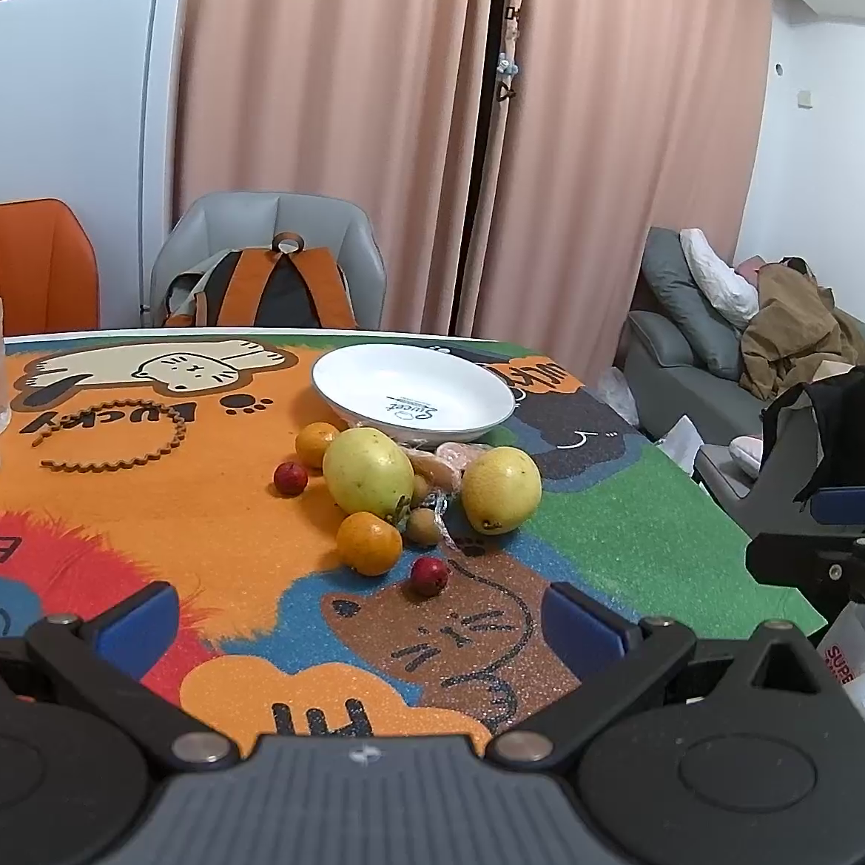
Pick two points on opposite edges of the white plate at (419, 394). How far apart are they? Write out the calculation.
Physical size ~ 20.0 cm
Edge pixels: (311, 376), (511, 414)
Apparent size = sqrt((511 - 311)**2 + (414 - 376)**2) = 204 px
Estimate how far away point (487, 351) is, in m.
0.787
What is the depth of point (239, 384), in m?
0.594
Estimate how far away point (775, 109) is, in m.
1.705
